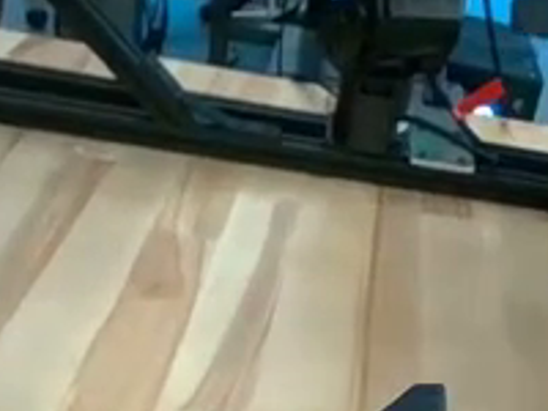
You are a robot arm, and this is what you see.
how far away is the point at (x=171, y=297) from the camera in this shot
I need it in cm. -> I'd say 53.7 centimeters.
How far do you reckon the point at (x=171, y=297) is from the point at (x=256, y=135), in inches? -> Estimated: 7.7 inches.
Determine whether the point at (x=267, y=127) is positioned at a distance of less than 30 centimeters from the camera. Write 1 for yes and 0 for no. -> 0
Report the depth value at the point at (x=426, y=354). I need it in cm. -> It's roughly 50.5 centimeters from the lens.
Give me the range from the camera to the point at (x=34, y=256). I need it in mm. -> The depth is 562 millimeters.
